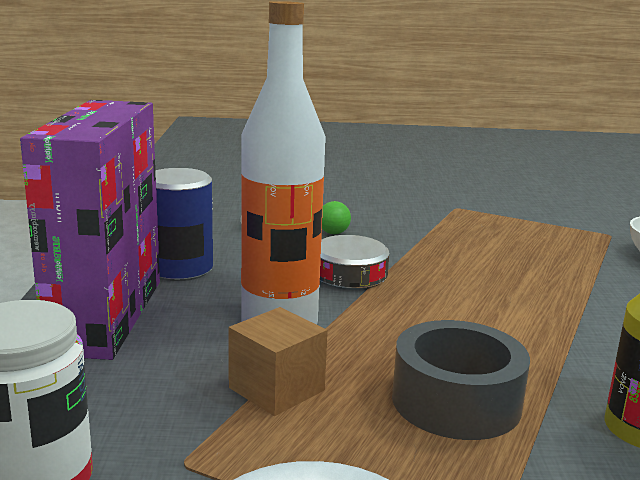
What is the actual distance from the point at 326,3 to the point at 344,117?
530 millimetres

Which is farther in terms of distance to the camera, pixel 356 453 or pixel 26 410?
pixel 356 453

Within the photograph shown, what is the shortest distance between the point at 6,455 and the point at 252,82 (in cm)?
321.6

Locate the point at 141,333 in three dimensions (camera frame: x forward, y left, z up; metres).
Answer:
(0.717, 0.168, -0.088)

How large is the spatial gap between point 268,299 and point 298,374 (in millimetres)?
122

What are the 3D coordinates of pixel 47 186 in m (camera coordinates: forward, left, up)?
(0.614, 0.220, 0.043)

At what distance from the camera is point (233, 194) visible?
3.721ft

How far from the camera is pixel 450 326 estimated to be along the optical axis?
64.4 centimetres

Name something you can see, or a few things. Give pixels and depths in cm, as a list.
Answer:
- bottle (282,181): 66.6 cm

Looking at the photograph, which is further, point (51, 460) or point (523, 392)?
point (523, 392)

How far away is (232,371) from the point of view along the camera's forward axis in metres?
0.62

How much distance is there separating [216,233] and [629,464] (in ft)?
1.90

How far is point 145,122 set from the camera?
2.406 ft

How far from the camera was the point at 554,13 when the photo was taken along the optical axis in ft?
11.61

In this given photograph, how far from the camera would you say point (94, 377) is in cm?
64.1

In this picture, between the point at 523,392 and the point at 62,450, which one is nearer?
the point at 62,450

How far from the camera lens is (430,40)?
11.624 feet

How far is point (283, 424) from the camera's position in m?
0.58
